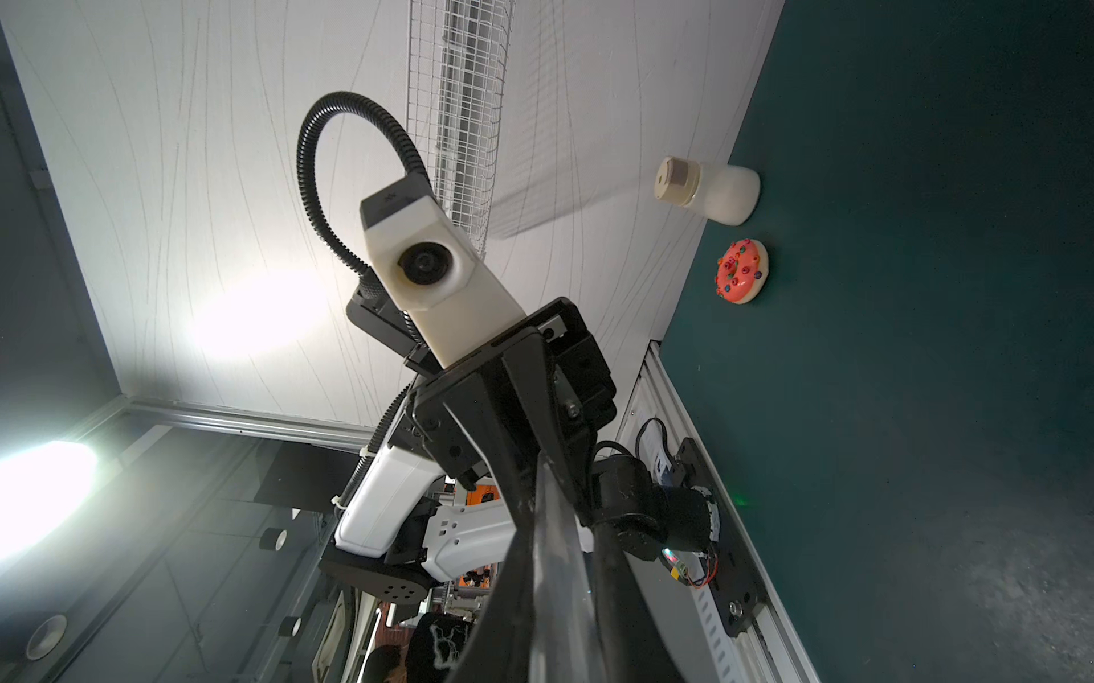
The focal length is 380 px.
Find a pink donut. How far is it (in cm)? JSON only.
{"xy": [741, 270], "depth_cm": 41.6}
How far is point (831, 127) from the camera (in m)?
0.359
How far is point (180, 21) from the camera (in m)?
0.465
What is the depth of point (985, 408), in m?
0.214
